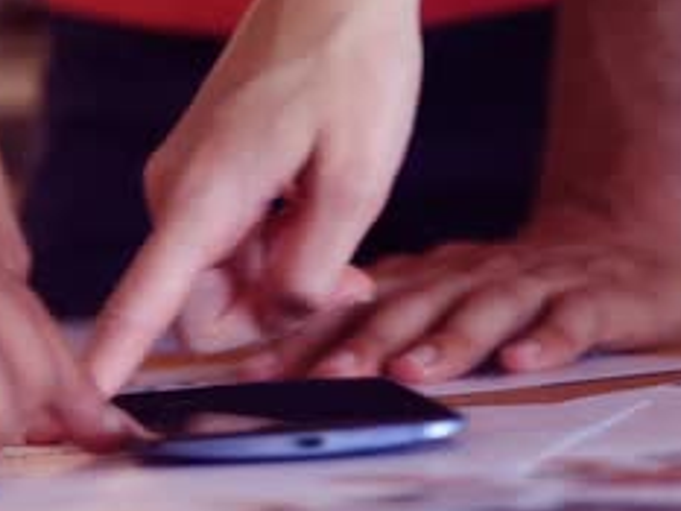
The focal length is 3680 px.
> Camera-to-black smartphone seen at (287, 421) range? Use a full sentence.
Looking through the camera, the black smartphone seen at (287, 421) is about 1.155m away.
